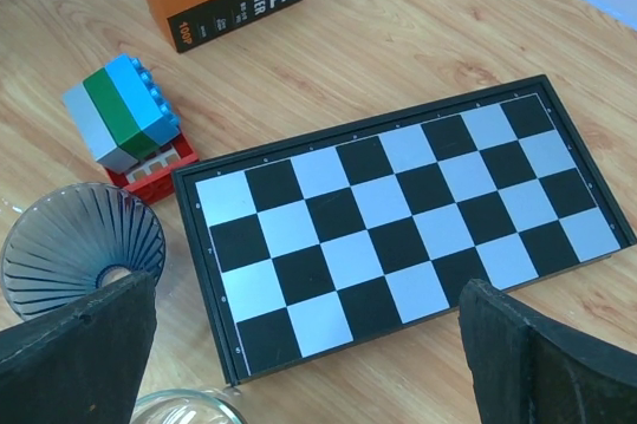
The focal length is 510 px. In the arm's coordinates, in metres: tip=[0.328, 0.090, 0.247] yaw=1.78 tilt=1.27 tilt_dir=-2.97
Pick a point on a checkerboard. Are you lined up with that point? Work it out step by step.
Checkerboard: pixel (351, 219)
Where the gripper would land if it went straight down: (288, 367)
Gap right in the picture: about 0.043 m
Gap up in the picture: about 0.103 m
Picture right, in the arm's axes = (cos(yaw), sin(yaw)) = (cos(1.78), sin(1.78)) = (-0.208, 0.978)
Picture up, in the arm's axes = (-sin(yaw), cos(yaw)) = (-0.978, -0.208)
Move = gap right * picture right + gap up * picture up = 0.043 * (-0.208, 0.978) + 0.103 * (-0.978, -0.208) = (-0.110, 0.021) m
Goal = tip + move = (0.328, 0.090) + (-0.110, 0.021) = (0.218, 0.111) m
Length of the move = sqrt((-0.110)^2 + 0.021^2) = 0.112 m
Lined up (within 0.02 m)? 0.112 >= 0.02, so no
